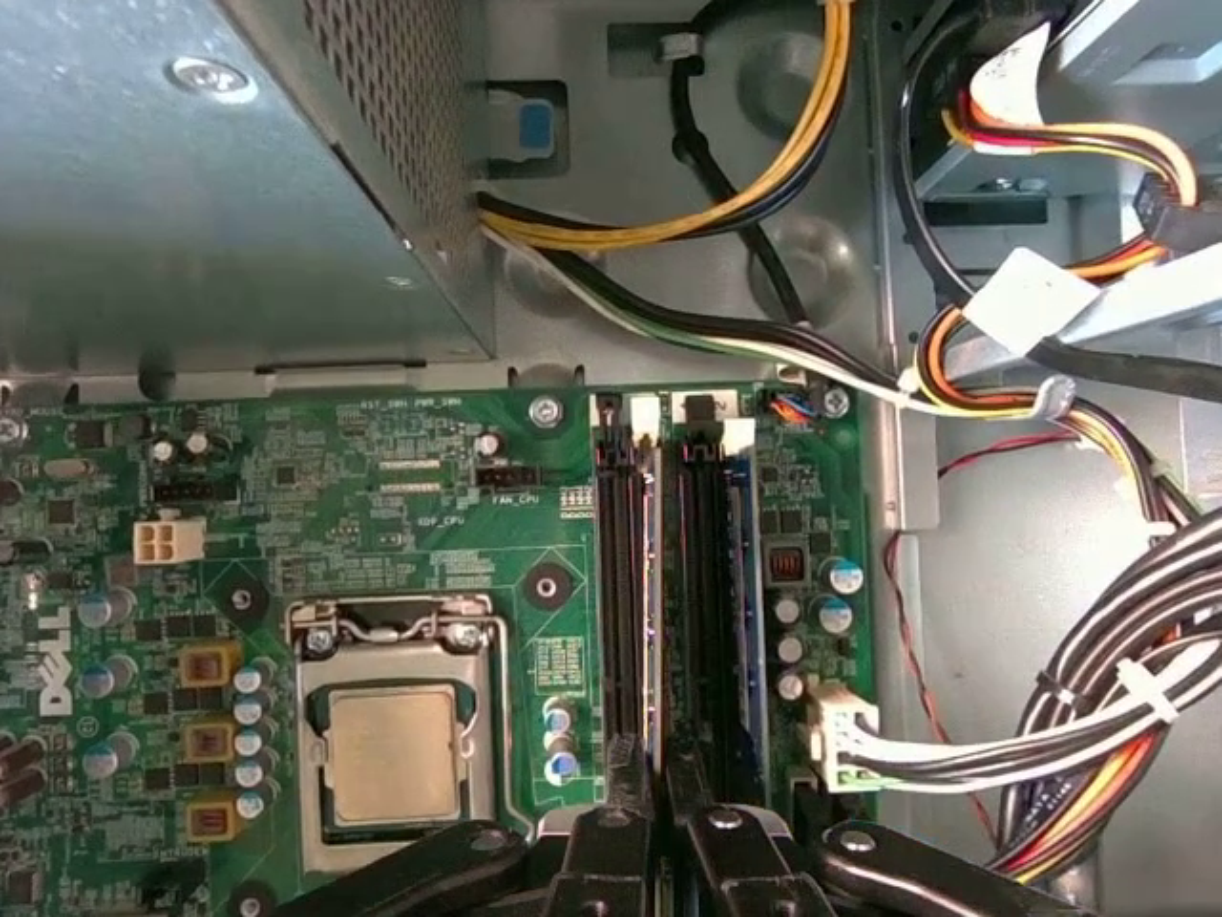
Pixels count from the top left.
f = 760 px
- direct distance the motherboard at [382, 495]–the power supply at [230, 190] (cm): 11
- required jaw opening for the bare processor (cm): 3
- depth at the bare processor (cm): 18
